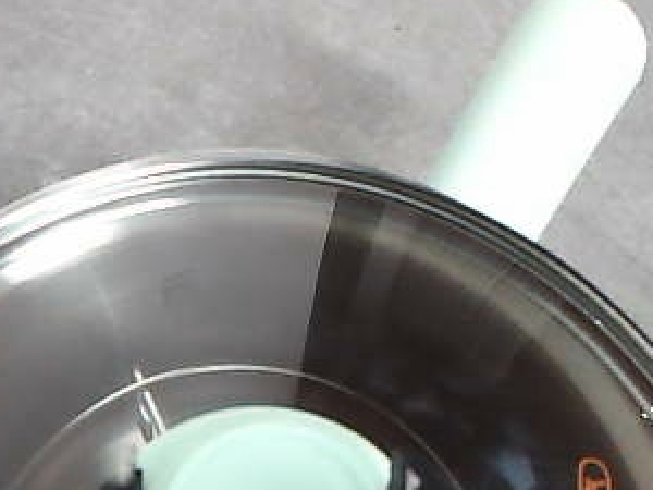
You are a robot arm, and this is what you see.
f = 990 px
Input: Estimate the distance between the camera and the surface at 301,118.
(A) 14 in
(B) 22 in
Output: A
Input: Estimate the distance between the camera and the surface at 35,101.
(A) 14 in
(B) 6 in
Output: A
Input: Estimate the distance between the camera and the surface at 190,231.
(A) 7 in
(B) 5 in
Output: A
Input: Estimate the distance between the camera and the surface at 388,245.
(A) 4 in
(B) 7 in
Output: B
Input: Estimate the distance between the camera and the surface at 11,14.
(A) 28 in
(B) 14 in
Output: B
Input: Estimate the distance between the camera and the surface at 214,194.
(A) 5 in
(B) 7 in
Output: B
